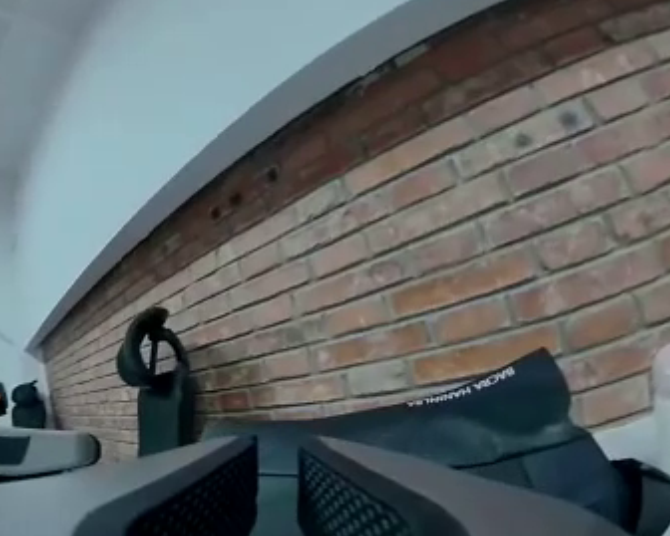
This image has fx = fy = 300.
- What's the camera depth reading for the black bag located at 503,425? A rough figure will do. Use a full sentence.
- The z-distance from the camera to the black bag located at 503,425 is 168 millimetres.
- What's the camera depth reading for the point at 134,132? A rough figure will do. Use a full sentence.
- The z-distance from the camera to the point at 134,132 is 696 millimetres.
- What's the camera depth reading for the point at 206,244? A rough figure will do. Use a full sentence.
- The z-distance from the camera to the point at 206,244 is 730 millimetres.
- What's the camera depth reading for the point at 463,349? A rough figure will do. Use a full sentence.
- The z-distance from the camera to the point at 463,349 is 453 millimetres.
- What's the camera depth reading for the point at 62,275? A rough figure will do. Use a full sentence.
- The z-distance from the camera to the point at 62,275 is 948 millimetres.
